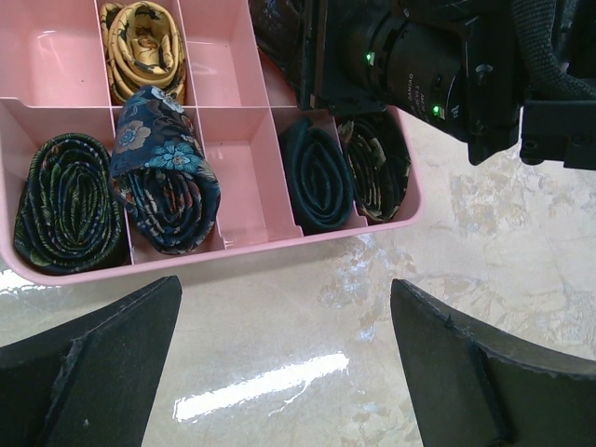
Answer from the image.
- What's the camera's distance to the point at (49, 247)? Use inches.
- 8.6 inches
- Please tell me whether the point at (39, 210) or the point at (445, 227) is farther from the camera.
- the point at (445, 227)
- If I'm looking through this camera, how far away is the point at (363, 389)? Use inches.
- 13.9 inches
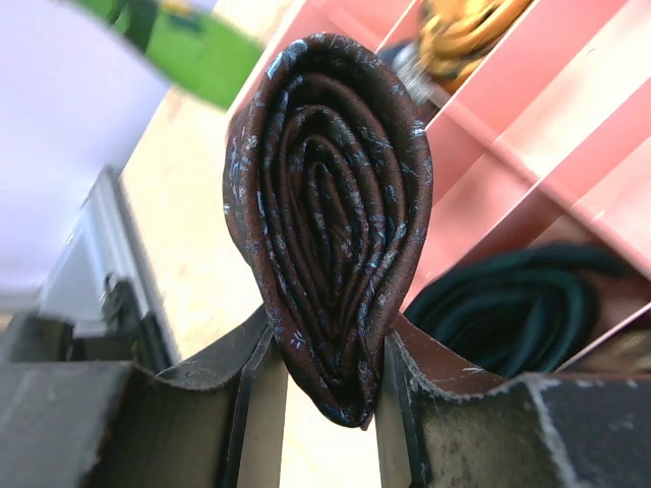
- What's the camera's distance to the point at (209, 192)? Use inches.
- 16.8 inches
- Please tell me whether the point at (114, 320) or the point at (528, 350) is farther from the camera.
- the point at (114, 320)
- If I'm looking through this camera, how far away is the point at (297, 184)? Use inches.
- 3.9 inches
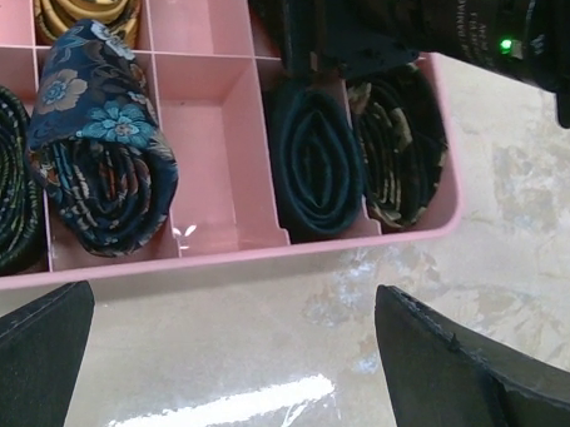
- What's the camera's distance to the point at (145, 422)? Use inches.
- 11.4 inches
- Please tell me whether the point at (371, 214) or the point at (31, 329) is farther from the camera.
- the point at (371, 214)
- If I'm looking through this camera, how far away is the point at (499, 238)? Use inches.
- 17.1 inches
